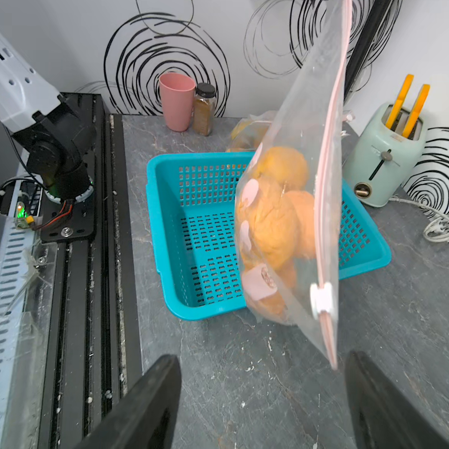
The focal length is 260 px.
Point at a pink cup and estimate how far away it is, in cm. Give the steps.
Location: (176, 85)
Opposite edges: (161, 99), (192, 104)
Size in the image = sqrt((192 - 161)^2 + (104 - 99)^2) = 31 px
Actual size: about 7.0 cm
Distance = focal length * actual size / size in the image = 260 * 7.0 / 31 = 58.7 cm
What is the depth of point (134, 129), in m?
0.605
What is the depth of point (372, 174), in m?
0.573
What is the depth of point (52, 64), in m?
0.575
